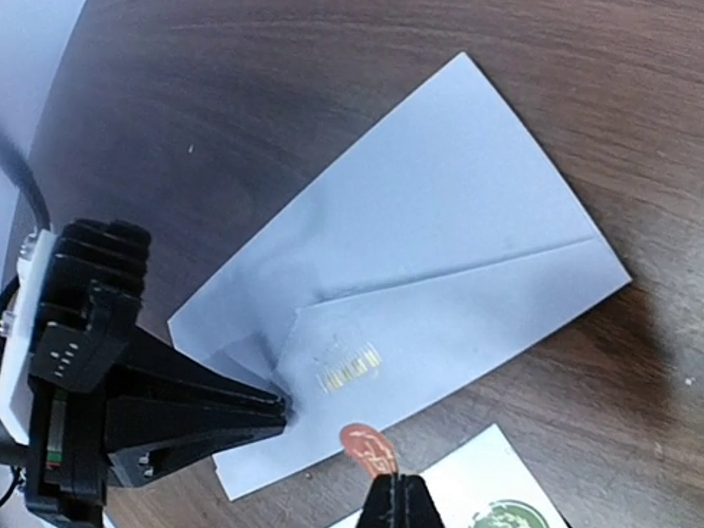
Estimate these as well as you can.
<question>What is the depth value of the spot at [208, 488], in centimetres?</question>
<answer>24.9 centimetres.</answer>
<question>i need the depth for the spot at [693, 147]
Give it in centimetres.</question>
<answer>13.1 centimetres.</answer>
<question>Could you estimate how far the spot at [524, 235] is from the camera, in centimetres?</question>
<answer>16.4 centimetres.</answer>
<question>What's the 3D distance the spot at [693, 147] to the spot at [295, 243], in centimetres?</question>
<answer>17.0 centimetres.</answer>
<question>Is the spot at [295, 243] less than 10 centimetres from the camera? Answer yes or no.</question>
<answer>No.</answer>
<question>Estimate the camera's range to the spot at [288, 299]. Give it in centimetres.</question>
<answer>22.4 centimetres.</answer>
